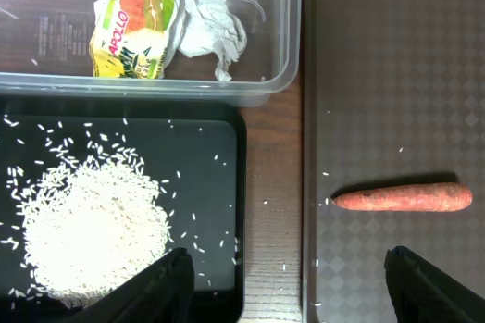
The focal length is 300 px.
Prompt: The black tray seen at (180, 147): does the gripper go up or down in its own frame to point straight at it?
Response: down

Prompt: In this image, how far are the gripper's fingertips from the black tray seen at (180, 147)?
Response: 8.1 inches

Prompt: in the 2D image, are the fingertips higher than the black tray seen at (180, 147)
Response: no

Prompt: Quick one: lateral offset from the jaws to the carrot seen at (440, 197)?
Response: right by 5.5 inches

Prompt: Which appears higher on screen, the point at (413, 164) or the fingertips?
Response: the point at (413, 164)

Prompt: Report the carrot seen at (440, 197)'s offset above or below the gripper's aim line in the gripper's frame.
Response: down by 3.2 inches

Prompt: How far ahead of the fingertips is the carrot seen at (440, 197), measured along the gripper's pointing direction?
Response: 6.2 inches

